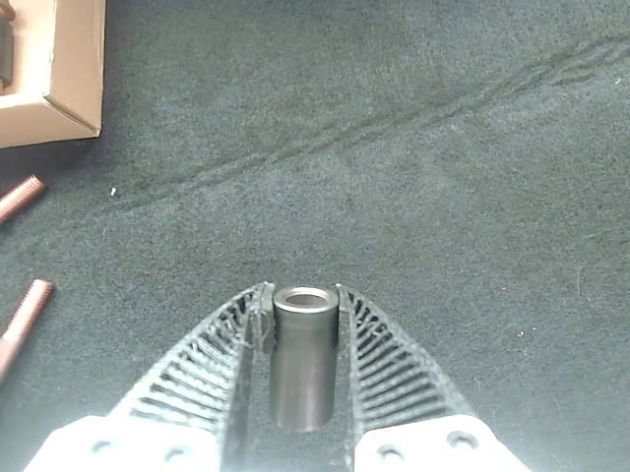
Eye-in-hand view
The distance from the camera to the spot at 169,201 comes out to 0.232 meters.
Looking through the camera, the spot at 535,147 is about 0.201 meters away.
The distance separating the grey sleeve at 303,363 and the spot at 56,365 is roughly 0.169 meters.
